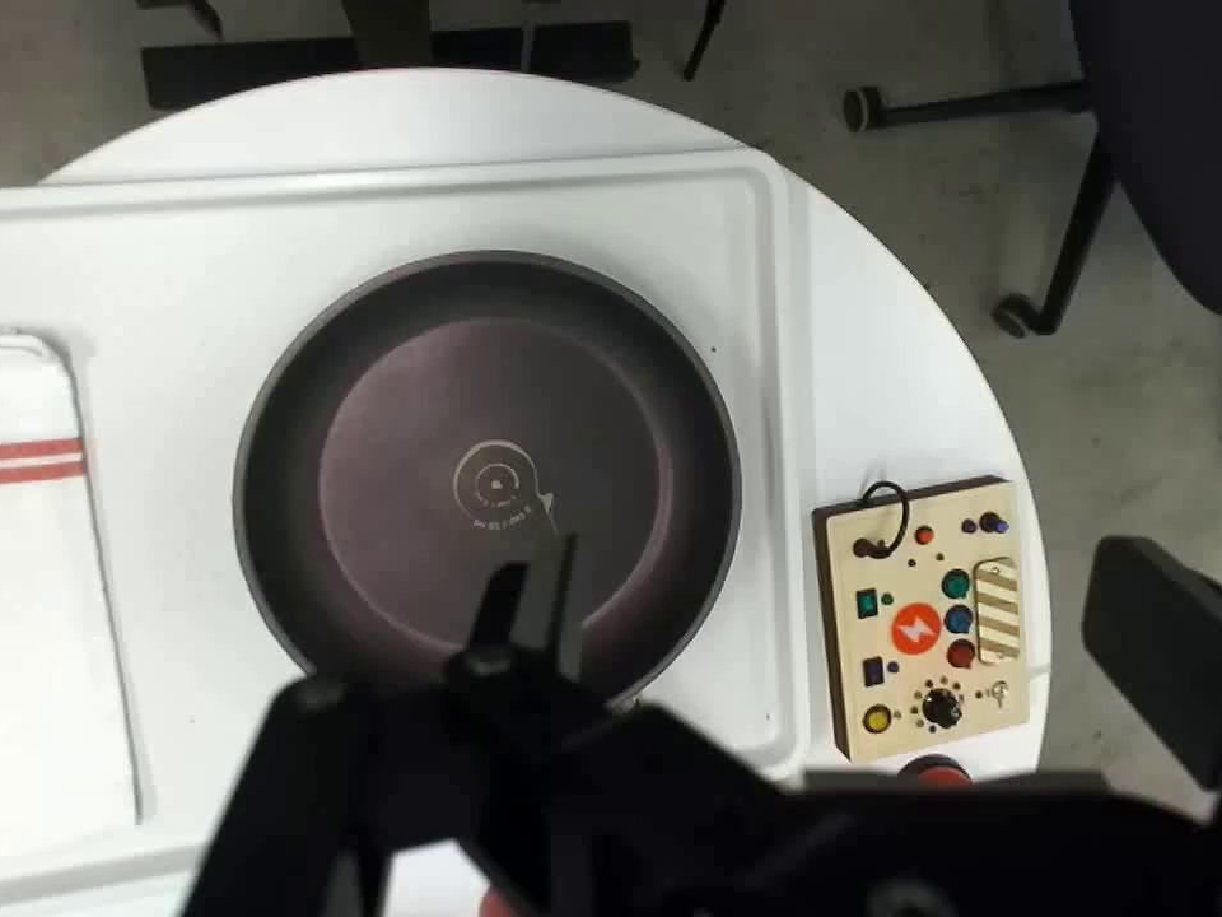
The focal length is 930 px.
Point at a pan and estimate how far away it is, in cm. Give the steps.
Position in the image: (491, 412)
Edges: (237, 466), (737, 480)
Apparent size = √((737 − 237)² + (480 − 466)²) = 500 px
True size ≈ 30.4 cm
Distance = focal length × true size / apparent size = 930 × 30.4 / 500 = 56.5 cm
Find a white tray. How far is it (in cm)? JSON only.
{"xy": [169, 275], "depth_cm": 56.7}
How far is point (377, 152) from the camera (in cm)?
57.2
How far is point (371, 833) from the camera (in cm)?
10.0
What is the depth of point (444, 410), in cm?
60.3
